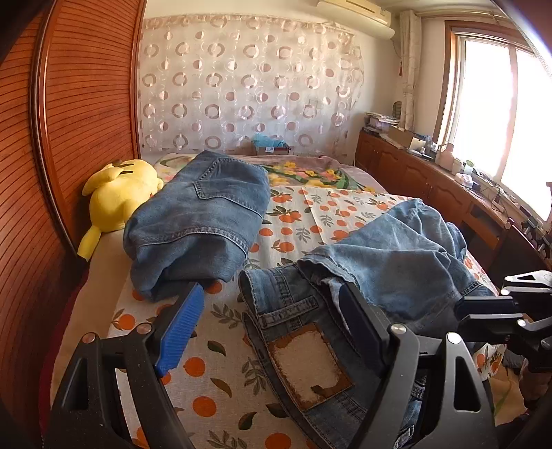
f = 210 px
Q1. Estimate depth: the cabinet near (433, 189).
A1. approximately 1242 mm

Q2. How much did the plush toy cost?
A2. The photo gives no way to tell what the plush toy cost.

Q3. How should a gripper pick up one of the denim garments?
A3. Pinch a raised fold of the fabric firmly and lift slowly so it doesn't snag or drag the sheet beneath.

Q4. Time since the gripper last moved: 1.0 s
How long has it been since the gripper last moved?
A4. It has been 1.0 s since the gripper last moved.

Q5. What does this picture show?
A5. It shows a bedroom with denim clothes and a soft toy on a patterned bed, a patterned curtain behind, a long wooden cabinet by a bright window, and dark gripper parts in the foreground.

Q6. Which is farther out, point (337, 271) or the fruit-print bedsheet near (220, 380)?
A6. point (337, 271)

